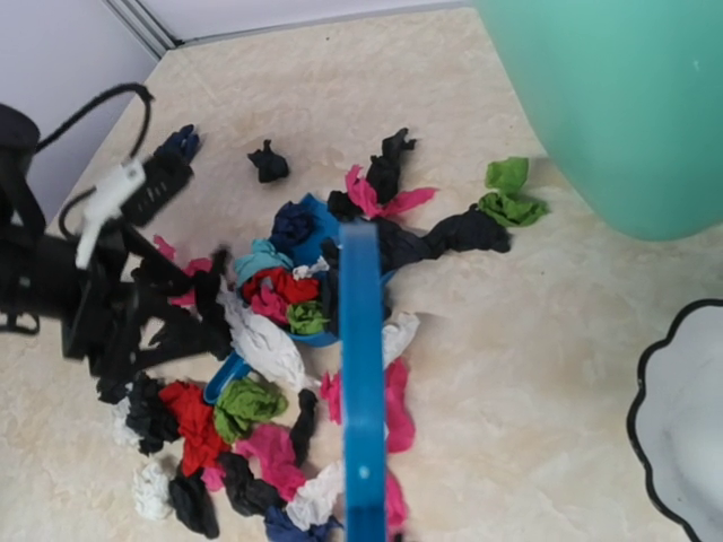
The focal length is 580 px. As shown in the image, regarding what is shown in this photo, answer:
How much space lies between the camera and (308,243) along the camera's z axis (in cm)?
47.3

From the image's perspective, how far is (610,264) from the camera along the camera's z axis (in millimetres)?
349

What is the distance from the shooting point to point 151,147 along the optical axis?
70.6 cm

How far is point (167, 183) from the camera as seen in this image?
355 millimetres

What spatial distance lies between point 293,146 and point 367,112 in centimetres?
8.3

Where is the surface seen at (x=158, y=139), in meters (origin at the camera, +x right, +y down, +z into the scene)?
(-0.253, -0.169, 0.706)

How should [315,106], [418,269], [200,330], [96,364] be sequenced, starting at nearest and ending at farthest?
[96,364]
[200,330]
[418,269]
[315,106]

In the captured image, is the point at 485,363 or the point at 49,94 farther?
the point at 49,94

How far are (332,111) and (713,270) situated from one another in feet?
1.24

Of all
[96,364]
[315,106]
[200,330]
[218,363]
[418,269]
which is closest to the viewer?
[96,364]

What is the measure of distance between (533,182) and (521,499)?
22.3cm

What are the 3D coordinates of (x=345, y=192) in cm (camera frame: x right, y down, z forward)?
(-0.9, -6.7, 48.4)

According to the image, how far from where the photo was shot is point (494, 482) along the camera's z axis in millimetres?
317

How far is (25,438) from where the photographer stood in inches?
21.19

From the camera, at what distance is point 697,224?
1.030 feet

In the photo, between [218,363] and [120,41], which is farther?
[120,41]

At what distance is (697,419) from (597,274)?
0.11 meters

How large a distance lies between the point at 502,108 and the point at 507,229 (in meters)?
0.12

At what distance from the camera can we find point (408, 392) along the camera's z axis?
0.37 m

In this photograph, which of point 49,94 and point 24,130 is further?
point 49,94

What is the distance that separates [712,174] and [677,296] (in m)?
0.08

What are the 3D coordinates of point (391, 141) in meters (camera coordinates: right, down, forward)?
(0.030, -0.108, 0.474)

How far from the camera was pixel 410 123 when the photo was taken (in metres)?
0.50
